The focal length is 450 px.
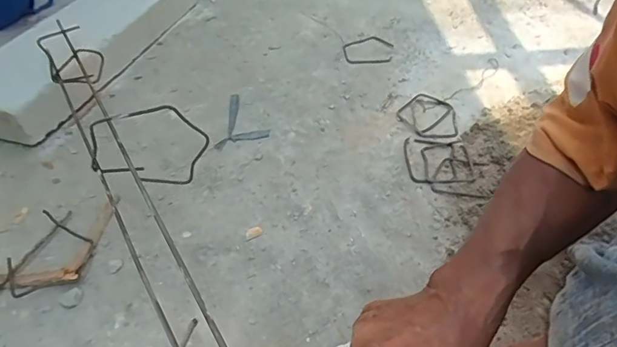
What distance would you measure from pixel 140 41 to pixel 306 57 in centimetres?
37.6

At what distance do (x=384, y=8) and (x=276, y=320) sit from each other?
0.923m

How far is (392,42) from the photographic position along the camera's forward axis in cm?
104.7

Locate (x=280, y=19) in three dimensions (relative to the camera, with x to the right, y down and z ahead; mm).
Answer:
(-71, -394, 1150)

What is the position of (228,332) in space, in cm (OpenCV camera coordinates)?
(-9.8, 19.4, 55.1)

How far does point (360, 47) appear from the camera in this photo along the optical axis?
103.5cm

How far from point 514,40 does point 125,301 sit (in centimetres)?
99.5

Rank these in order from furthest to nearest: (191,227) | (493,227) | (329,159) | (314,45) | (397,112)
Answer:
(314,45)
(397,112)
(329,159)
(191,227)
(493,227)

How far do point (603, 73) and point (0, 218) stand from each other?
0.784m

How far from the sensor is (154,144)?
0.791 m

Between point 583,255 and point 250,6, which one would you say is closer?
point 583,255

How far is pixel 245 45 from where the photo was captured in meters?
1.061

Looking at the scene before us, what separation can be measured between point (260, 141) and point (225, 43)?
1.247ft

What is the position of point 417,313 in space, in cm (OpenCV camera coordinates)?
(7.3, 9.3, 30.0)

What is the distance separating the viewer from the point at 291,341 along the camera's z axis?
21.35 inches

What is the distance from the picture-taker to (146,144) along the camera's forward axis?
0.789 meters

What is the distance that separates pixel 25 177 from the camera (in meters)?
0.754

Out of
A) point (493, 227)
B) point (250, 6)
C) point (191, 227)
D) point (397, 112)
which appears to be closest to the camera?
point (493, 227)

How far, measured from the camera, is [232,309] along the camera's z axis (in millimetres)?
572

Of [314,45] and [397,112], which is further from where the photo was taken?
[314,45]

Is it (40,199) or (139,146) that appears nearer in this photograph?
(40,199)

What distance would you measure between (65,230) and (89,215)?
0.040m

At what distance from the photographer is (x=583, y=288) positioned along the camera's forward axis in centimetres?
20.7
